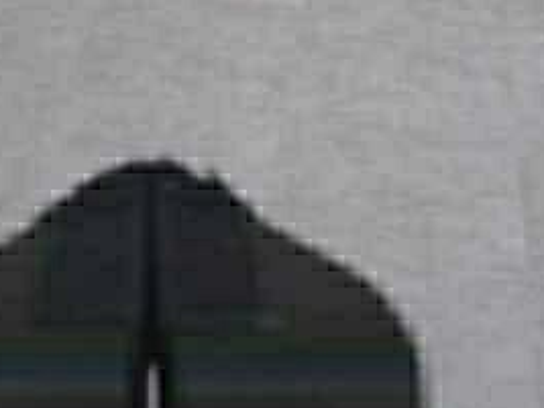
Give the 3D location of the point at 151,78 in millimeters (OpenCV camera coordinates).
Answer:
(-183, -192, 2067)

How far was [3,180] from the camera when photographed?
1810 millimetres

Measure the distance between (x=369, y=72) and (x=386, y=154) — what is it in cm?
23.4

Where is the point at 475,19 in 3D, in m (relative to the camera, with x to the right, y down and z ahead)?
(0.340, -0.309, 2.296)

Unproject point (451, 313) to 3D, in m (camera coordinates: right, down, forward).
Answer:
(0.211, 0.129, 1.640)

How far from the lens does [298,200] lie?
181.6 centimetres

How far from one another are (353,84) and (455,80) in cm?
16.1

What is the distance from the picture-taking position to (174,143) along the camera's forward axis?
189.0 centimetres

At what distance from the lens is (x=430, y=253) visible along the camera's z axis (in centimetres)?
173.5

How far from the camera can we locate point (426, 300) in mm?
1656

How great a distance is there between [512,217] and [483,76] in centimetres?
38.4

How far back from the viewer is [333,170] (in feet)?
6.180

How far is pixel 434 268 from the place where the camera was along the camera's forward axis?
1711 mm

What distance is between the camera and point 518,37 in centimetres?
224.7

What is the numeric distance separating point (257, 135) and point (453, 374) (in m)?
0.535

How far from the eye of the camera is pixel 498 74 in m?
2.136
